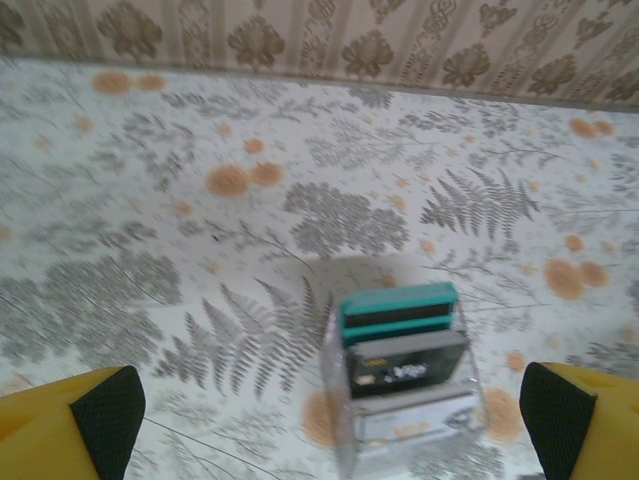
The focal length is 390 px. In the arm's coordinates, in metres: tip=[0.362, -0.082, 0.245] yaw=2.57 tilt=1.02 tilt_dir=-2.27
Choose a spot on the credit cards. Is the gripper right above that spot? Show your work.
Credit cards: at (399, 305)
Where the gripper would land: (269, 448)
Gap right in the image ~ 0.085 m
Gap up in the image ~ 0.088 m
Image right, in the arm's axes = (cos(yaw), sin(yaw)) = (cos(2.57), sin(2.57)) = (-0.841, 0.541)
Image up, in the arm's axes = (-sin(yaw), cos(yaw)) = (-0.541, -0.841)
Move = gap right * image right + gap up * image up = 0.085 * (-0.841, 0.541) + 0.088 * (-0.541, -0.841) = (-0.119, -0.028) m
Goal = tip + move = (0.362, -0.082) + (-0.119, -0.028) = (0.243, -0.110) m
Distance to move = sqrt((-0.119)**2 + (-0.028)**2) = 0.122 m
Lined up (within 0.02 m)? 0.122 >= 0.02, so no
